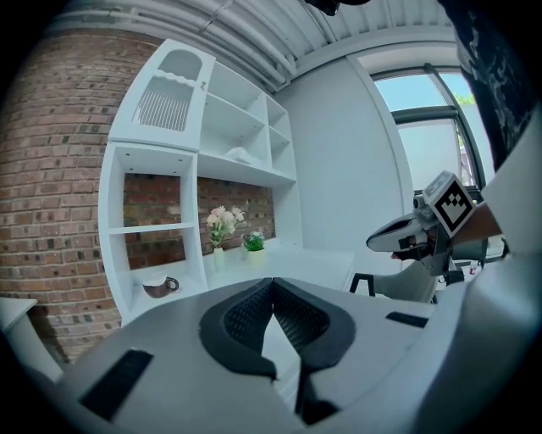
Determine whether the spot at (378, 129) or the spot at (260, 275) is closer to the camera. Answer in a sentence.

For the spot at (378, 129) versus the spot at (260, 275), closer to the camera is the spot at (260, 275).

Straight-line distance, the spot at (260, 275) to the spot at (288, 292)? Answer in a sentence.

Measured in 3D, the distance from the spot at (260, 275) to the spot at (288, 292) is 0.502 m.

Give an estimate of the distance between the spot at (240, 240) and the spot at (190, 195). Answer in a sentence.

The segment joining the spot at (240, 240) and the spot at (190, 195) has a length of 0.542 m.

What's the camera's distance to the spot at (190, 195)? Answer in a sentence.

The camera sees the spot at (190, 195) at a depth of 0.400 m.

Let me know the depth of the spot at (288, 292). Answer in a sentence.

The camera's distance to the spot at (288, 292) comes out to 0.084 m.

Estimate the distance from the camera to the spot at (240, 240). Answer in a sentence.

The camera sees the spot at (240, 240) at a depth of 0.882 m.

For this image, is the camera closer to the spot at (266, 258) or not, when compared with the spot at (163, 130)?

no

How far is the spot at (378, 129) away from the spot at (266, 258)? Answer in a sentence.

The real-world distance between the spot at (378, 129) and the spot at (266, 258) is approximately 1.306 m.

